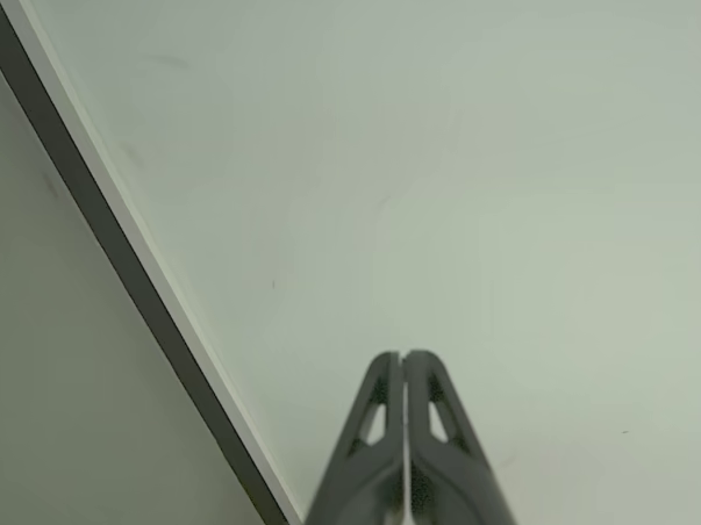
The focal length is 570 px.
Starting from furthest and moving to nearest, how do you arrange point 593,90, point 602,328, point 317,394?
point 317,394 > point 602,328 > point 593,90

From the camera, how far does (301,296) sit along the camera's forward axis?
2.397ft

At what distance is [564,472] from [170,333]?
23.28 inches

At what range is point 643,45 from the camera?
1.794 ft

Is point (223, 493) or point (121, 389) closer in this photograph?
point (121, 389)

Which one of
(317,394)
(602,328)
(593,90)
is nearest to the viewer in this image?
(593,90)

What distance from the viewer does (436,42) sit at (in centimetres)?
58.1

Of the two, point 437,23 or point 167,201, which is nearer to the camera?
point 437,23

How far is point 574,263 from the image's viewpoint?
2.123 ft

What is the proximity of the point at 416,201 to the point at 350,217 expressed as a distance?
0.263 ft

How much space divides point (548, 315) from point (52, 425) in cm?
57.6

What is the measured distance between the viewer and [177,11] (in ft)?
2.014

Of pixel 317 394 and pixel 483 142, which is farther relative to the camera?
pixel 317 394

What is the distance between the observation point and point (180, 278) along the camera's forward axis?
750 mm

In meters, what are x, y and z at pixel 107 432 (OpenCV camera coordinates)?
(-0.289, 0.204, 0.675)

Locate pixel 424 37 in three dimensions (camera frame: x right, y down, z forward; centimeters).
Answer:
(7.5, -22.1, 58.1)

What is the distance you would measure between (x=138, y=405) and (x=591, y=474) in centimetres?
63.4

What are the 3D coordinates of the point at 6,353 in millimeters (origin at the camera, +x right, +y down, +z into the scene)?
(-345, 92, 580)

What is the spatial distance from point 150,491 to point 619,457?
2.087 feet

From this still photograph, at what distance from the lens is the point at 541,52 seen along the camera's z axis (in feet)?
1.858

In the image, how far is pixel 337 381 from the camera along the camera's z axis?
777 mm

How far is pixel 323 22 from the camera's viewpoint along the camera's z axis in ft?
1.946

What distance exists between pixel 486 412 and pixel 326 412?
22.8 cm
